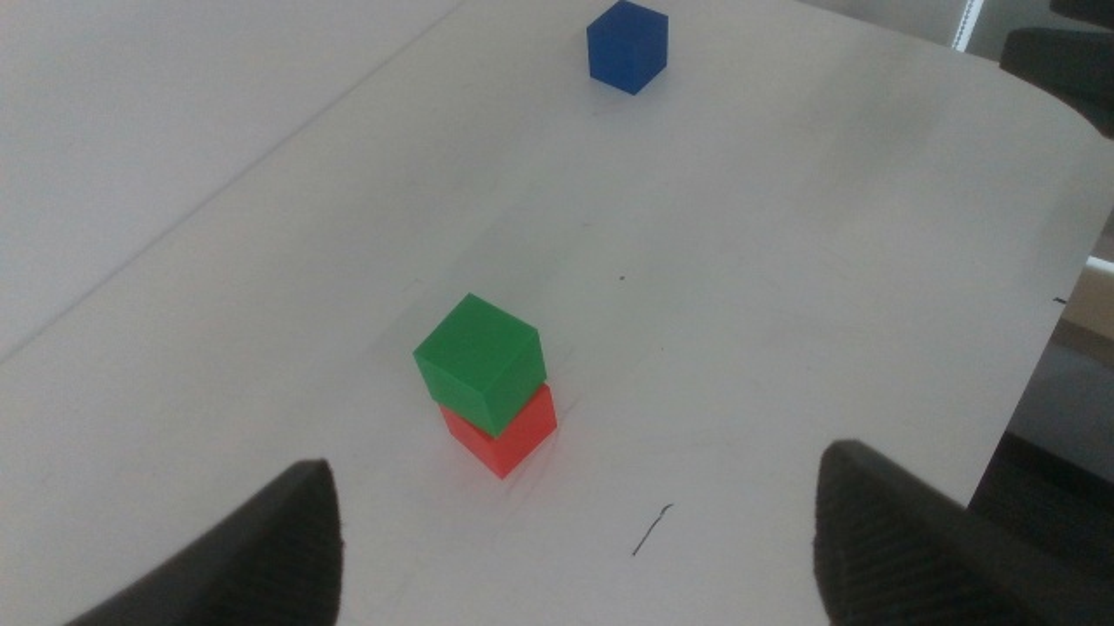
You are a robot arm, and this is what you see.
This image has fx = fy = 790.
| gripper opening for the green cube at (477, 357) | 6.4 centimetres |
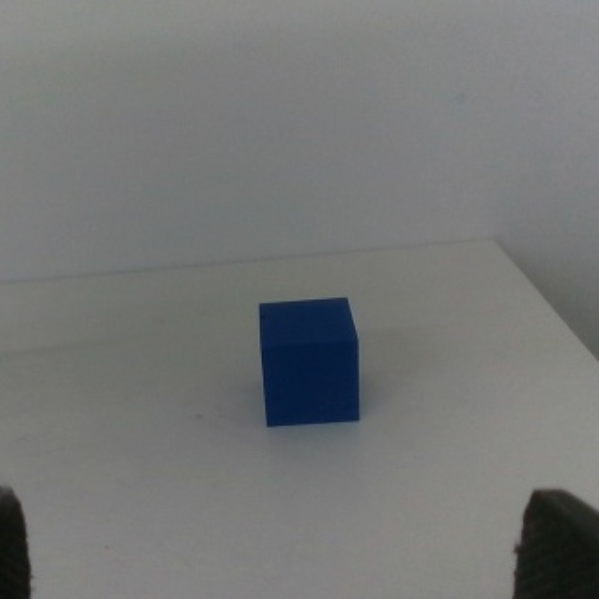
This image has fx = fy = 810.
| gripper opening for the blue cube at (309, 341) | 5.0 centimetres |
